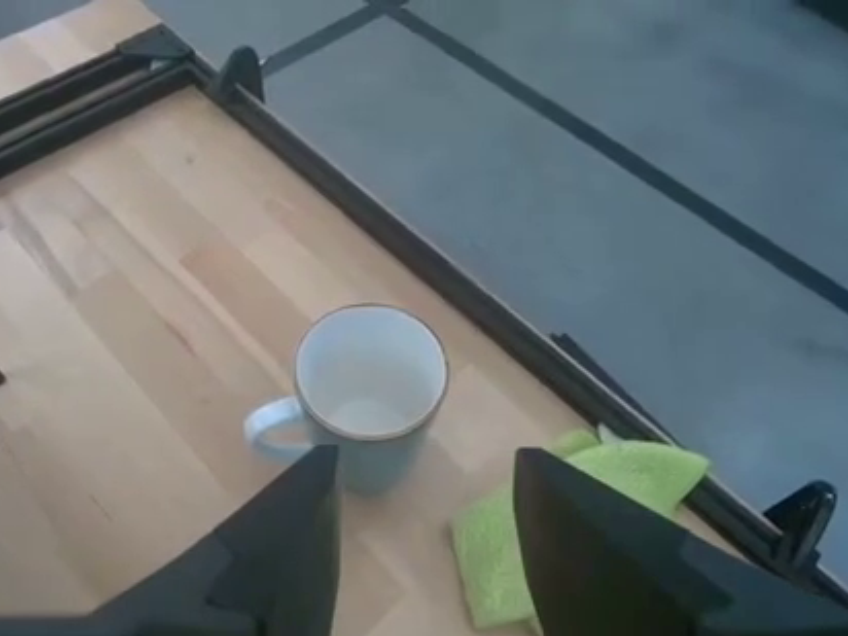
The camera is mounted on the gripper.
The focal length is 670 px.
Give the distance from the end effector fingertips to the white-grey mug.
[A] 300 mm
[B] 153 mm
A
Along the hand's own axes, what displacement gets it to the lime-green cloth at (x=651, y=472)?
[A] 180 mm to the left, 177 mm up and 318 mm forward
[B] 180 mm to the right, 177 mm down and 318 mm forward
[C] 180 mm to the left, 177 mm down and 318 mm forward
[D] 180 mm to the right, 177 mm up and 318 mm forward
B
